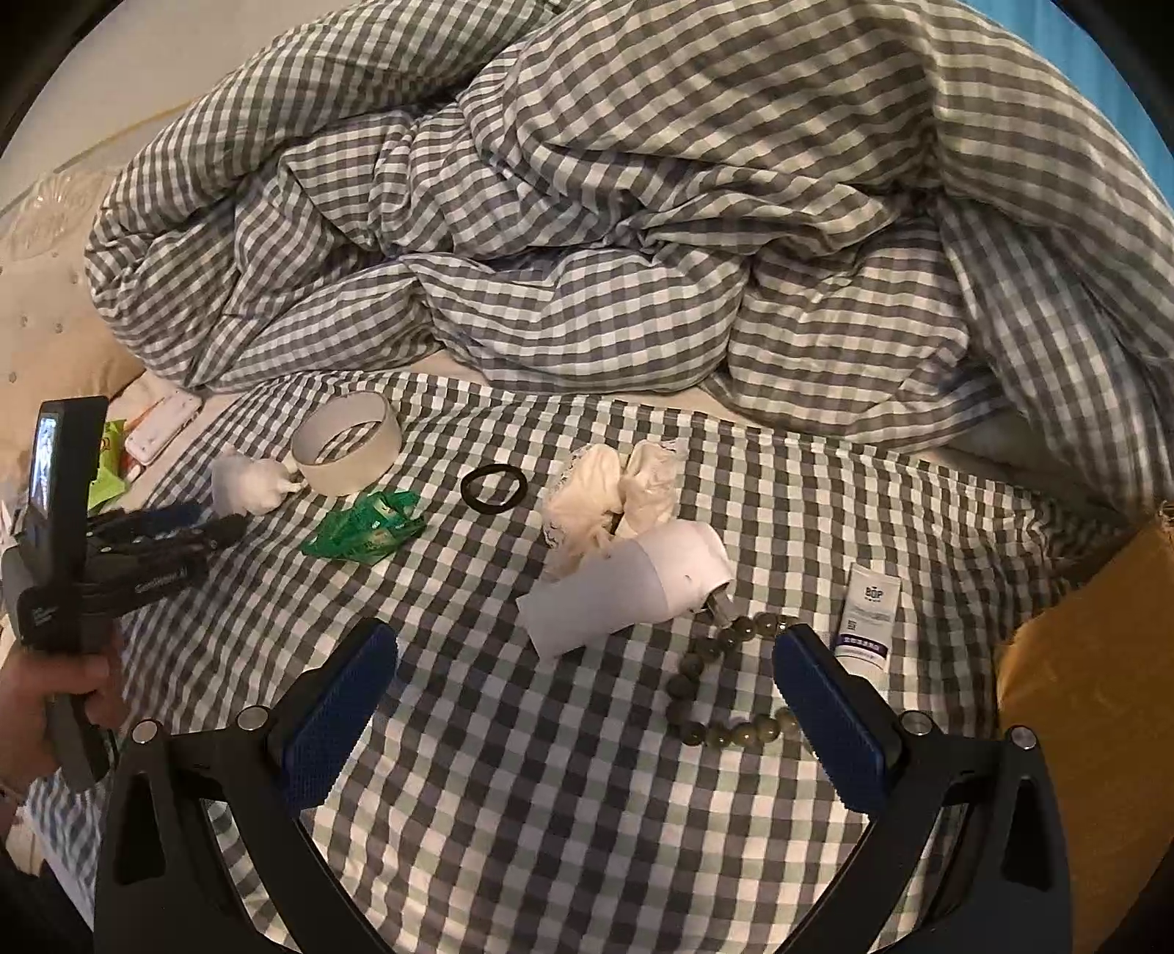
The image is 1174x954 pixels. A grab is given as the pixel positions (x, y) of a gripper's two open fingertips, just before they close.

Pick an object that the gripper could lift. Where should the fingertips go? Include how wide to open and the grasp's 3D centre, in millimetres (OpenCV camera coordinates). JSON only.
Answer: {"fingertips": [[312, 586], [441, 522]], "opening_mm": 88, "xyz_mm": [-121, 36, 239]}

